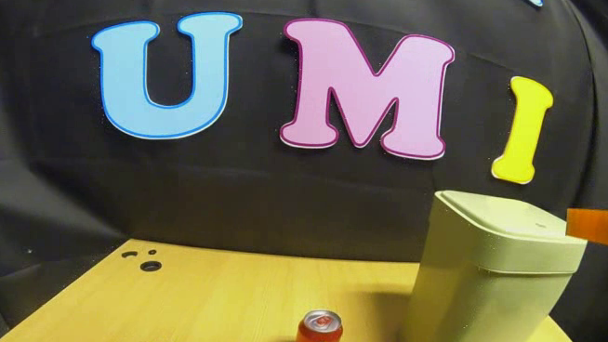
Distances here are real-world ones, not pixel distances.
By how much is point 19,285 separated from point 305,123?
0.910 meters

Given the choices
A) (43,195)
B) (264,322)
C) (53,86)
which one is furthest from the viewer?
(43,195)

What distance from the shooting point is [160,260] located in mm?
643

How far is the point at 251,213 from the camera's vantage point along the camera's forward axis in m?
0.665

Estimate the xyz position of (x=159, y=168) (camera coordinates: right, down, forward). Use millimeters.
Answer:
(-322, -14, 615)

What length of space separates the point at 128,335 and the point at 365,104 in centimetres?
66.4

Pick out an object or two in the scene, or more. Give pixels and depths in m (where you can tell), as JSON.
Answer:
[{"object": "garbage bin", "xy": [485, 294], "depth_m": 0.272}, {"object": "pop can", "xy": [315, 340]}, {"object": "wooden desktop", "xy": [219, 310], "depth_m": 0.485}]

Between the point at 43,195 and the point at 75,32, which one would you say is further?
the point at 43,195

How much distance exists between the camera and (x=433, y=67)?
55.3 cm

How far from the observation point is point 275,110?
1.928 feet

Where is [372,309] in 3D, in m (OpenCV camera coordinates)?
(0.153, 0.309, 0.536)

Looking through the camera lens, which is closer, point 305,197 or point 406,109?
point 406,109

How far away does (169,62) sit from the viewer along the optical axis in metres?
0.539

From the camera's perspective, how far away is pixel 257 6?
52.2 cm

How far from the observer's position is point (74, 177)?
0.599 meters

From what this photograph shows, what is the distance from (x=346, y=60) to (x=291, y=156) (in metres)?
0.254

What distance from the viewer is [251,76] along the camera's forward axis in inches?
22.27

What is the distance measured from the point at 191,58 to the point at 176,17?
0.389 feet
